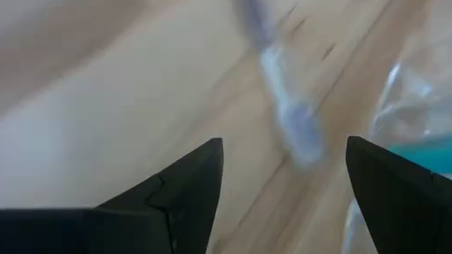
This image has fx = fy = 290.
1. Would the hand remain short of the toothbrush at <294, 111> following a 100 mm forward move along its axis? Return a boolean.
false
